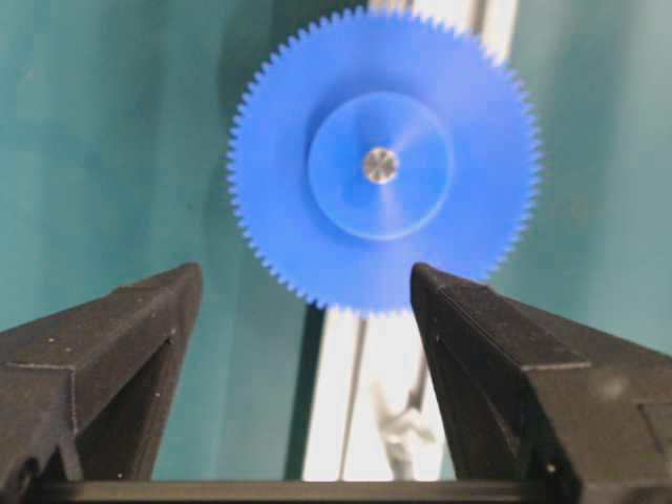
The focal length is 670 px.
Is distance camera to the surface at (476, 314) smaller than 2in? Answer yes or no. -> No
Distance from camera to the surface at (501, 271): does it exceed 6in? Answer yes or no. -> Yes
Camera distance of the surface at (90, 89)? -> Roughly 12.4in
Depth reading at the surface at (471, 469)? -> Roughly 4.8in
